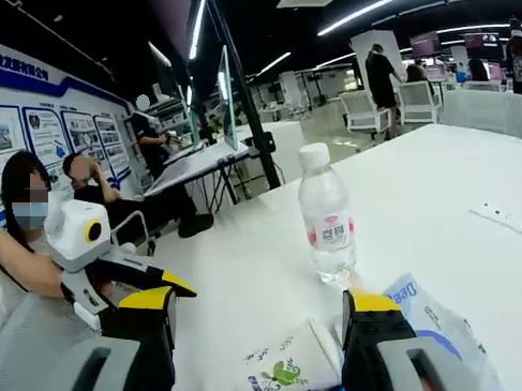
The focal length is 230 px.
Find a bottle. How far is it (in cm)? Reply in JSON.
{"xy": [323, 195], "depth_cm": 22.4}
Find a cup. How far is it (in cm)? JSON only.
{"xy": [301, 365], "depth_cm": 13.0}
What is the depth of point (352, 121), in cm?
285.4
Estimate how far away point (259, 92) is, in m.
4.942
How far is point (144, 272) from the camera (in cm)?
23.5
